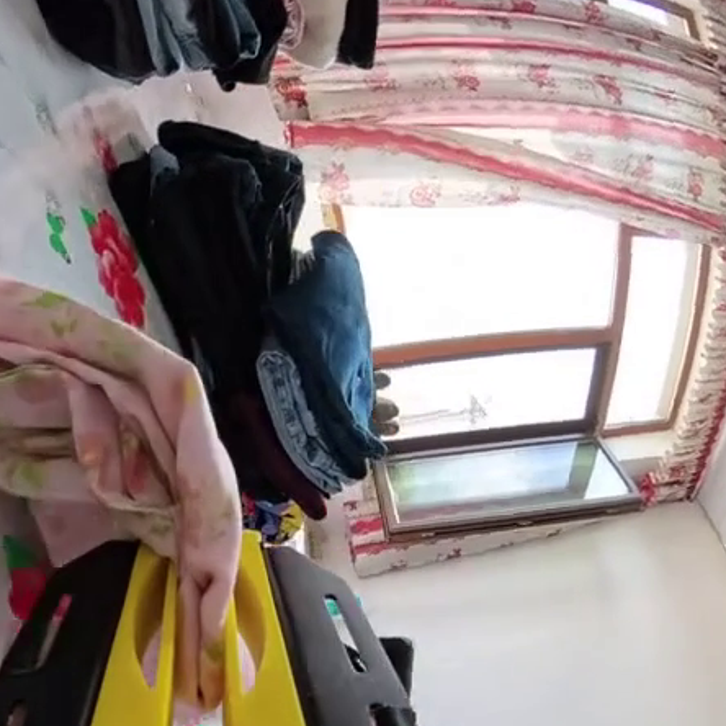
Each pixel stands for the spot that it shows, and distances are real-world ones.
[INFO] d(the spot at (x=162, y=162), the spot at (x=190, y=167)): 0.038 metres.
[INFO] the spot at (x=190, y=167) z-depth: 0.589 metres.
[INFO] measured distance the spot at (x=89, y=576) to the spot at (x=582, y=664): 2.477 metres.
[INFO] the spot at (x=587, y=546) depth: 2.427 metres.
